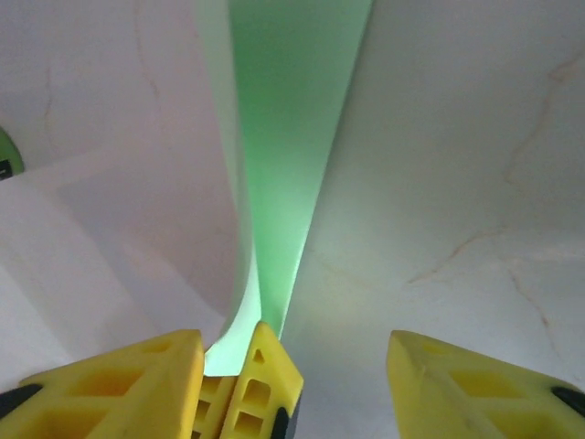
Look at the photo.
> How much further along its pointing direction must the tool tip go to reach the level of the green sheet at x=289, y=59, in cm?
6.5
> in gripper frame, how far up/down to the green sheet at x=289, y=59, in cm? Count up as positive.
6.6
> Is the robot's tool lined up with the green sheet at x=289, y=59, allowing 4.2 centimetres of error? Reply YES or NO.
NO
